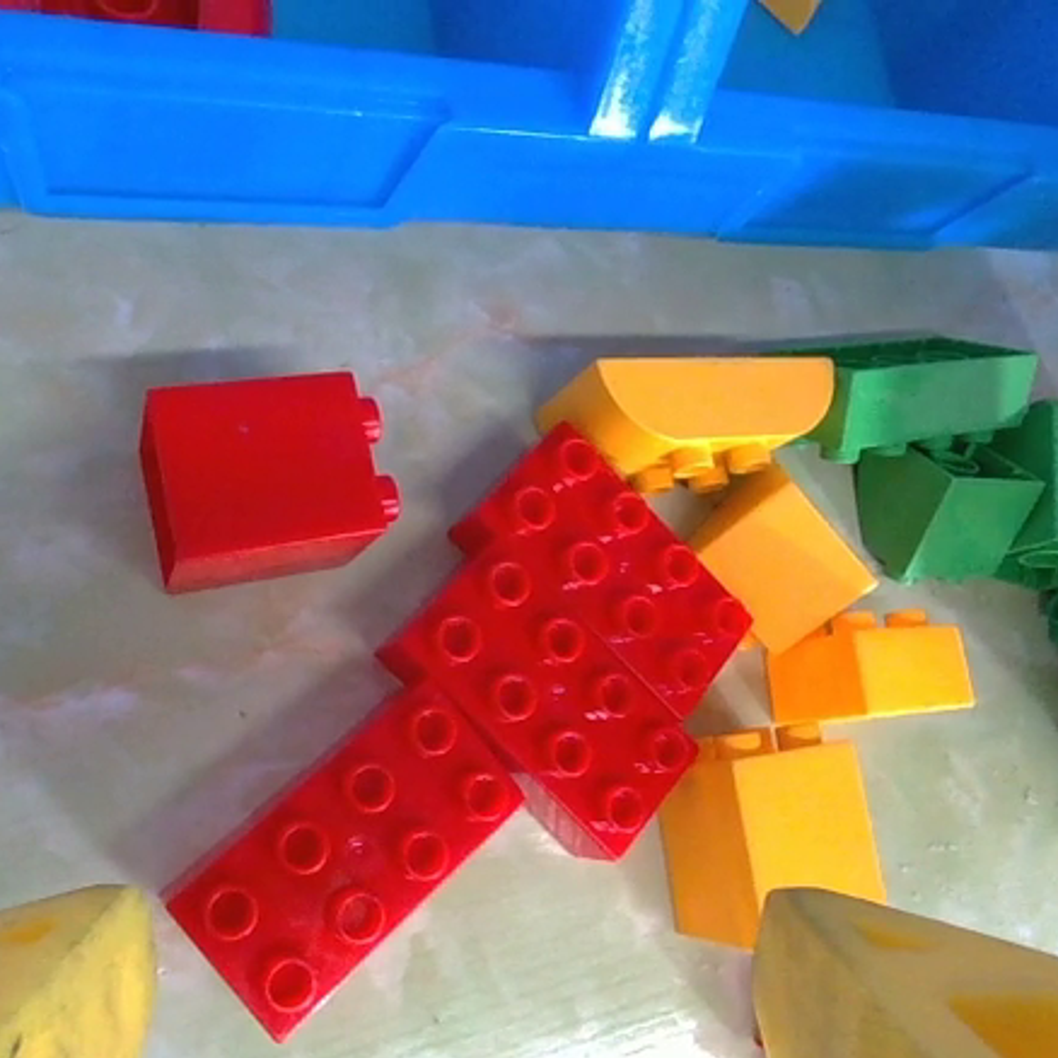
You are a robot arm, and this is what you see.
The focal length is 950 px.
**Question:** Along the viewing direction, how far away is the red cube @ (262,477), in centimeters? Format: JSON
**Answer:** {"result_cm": 16.9}

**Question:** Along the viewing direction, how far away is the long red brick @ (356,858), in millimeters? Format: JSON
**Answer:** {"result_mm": 173}

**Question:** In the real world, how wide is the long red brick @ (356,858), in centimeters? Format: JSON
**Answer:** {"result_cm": 3.2}

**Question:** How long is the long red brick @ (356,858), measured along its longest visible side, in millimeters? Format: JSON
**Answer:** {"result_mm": 63}

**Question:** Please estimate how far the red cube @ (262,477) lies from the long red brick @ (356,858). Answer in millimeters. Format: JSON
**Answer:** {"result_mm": 71}

